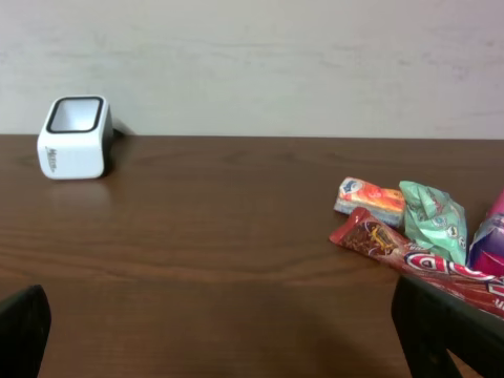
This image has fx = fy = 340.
Prompt: In which direction and by how much should the end effector translate sideways to align with the green packet (cm)? Return JSON. Positive means left.
Response: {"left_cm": -21.9}

Prompt: Robot, how far forward along the approach axis is the green packet from your fingertips (cm)? Return JSON.
Response: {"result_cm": 22.1}

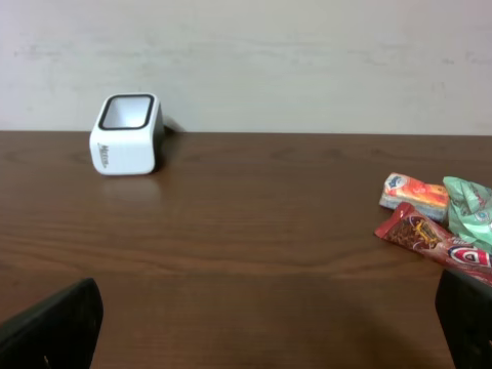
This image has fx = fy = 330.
Prompt: In which direction and by how much should the end effector translate sideways to align with the green packet (cm)? Return JSON. Use signs: + is left.
Response: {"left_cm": -21.9}

Prompt: Robot, how far forward along the approach axis is the green packet from your fingertips (cm)? Return JSON.
Response: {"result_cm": 22.1}

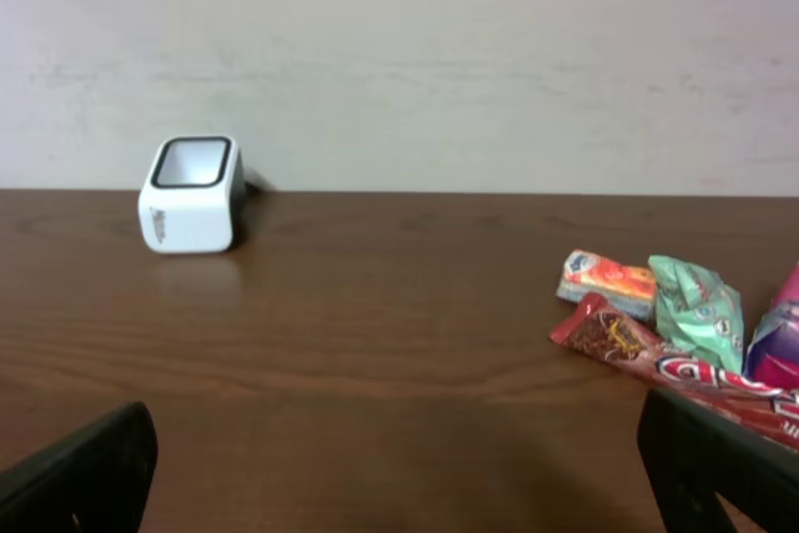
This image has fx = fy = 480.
Prompt: In which direction and by how much should the end effector translate sideways to align with the green packet (cm)? Return JSON. Count left as positive.
Response: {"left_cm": -21.8}

Prompt: Robot, how far forward along the approach axis is the green packet from your fingertips (cm)? Return JSON.
Response: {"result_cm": 22.0}

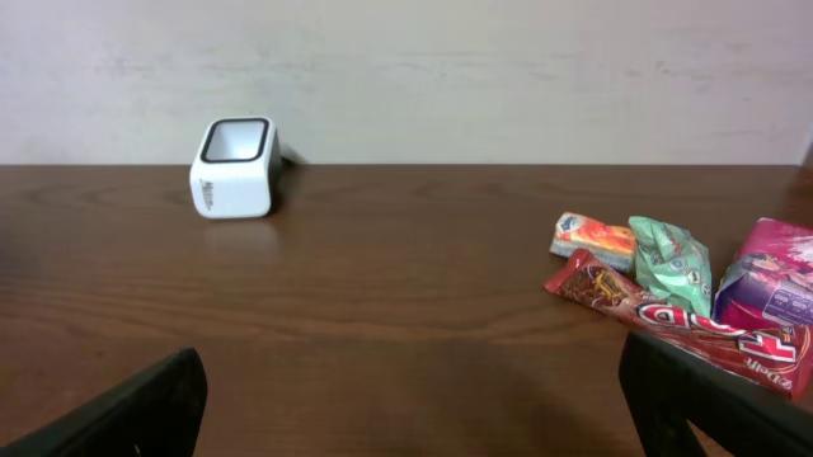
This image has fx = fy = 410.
Prompt: In which direction and by how much should the end effector translate sideways to align with the green packet near (x=673, y=268) (cm)? Return JSON. Positive means left.
Response: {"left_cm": -22.1}

Prompt: Robot, how far forward along the approach axis is the green packet near (x=673, y=268) from your fingertips (cm)? Return JSON.
Response: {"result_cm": 22.1}

